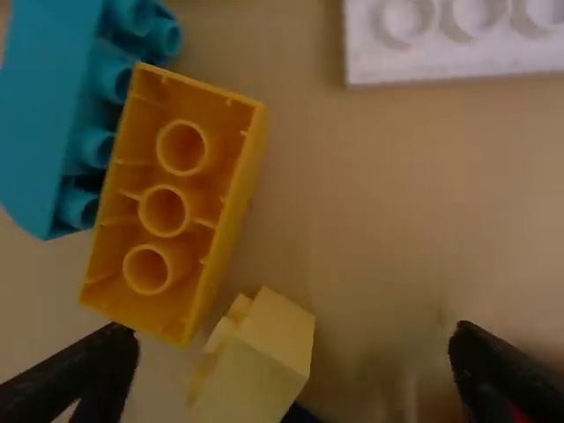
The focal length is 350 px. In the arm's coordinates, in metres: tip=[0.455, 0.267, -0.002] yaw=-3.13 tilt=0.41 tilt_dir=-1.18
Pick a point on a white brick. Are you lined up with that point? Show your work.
White brick: pixel (454, 35)
Where the gripper would land: (291, 339)
Gap right in the image ≈ 0.041 m
Gap up in the image ≈ 0.079 m
Image right, in the arm's axes = (cos(yaw), sin(yaw)) = (cos(-3.13), sin(-3.13)) = (-1.000, -0.012)
Image up, in the arm's axes = (-sin(yaw), cos(yaw)) = (0.012, -1.000)
Move = gap right · image right + gap up · image up = 0.041 · (-1.000, -0.012) + 0.079 · (0.012, -1.000) = (-0.040, -0.079) m
New position = tip + move = (0.455, 0.267) + (-0.040, -0.079) = (0.415, 0.188) m
Distance to move = √((-0.040)² + (-0.079)²) = 0.089 m
Lined up (within 0.02 m)? 0.089 ≥ 0.02, so no
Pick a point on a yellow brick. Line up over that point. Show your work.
Yellow brick: pixel (164, 211)
Where the gripper would land: (291, 339)
Gap right in the image ≈ -0.031 m
Gap up in the image ≈ 0.036 m
Image right, in the arm's axes = (cos(yaw), sin(yaw)) = (cos(-3.13), sin(-3.13)) = (-1.000, -0.012)
Image up, in the arm's axes = (-sin(yaw), cos(yaw)) = (0.012, -1.000)
Move = gap right · image right + gap up · image up = -0.031 · (-1.000, -0.012) + 0.036 · (0.012, -1.000) = (0.031, -0.036) m
New position = tip + move = (0.455, 0.267) + (0.031, -0.036) = (0.486, 0.231) m
Distance to move = √(0.031² + (-0.036)²) = 0.048 m
Lined up before the move (within 0.02 m)? 0.048 ≥ 0.02, so no
